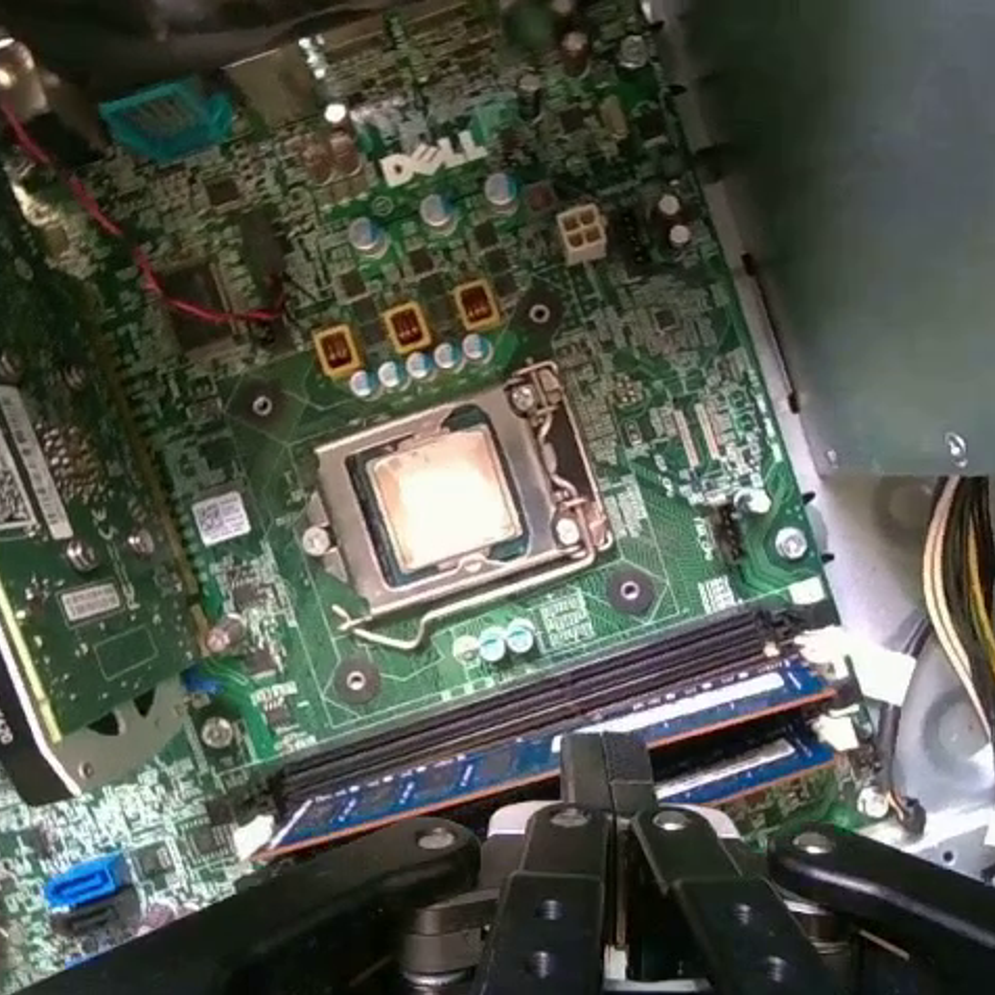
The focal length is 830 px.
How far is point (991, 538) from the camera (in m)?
0.206
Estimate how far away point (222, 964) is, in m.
0.081
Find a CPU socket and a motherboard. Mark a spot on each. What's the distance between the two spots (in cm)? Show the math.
CPU socket: at (452, 506), depth: about 20.8 cm
Motherboard: at (362, 450), depth: about 20.8 cm
Offset in the image plane: about 2.7 cm
Depth offset = 20.8 - 20.8 = 0.0 cm
Distance = sqrt(offset in the image plane^2 + depth offset^2) = sqrt(2.7^2 + 0.0^2) = 2.7 cm
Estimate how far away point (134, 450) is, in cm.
20.4
